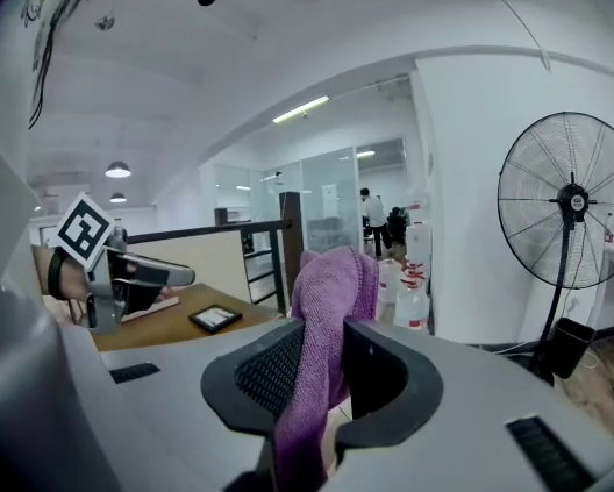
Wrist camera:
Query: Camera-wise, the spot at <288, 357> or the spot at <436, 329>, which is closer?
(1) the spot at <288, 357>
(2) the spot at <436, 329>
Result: 1
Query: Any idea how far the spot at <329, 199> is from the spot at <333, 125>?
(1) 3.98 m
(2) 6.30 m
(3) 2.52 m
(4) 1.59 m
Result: 4
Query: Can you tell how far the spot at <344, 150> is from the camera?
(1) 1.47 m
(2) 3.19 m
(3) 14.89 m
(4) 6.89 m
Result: 2
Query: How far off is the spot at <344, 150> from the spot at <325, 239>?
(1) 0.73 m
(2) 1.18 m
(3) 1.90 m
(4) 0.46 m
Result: 3
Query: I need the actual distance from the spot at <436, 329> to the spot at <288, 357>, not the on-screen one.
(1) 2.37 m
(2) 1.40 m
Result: 2
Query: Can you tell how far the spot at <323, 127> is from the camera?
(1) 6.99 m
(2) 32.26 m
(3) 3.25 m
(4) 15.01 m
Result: 3
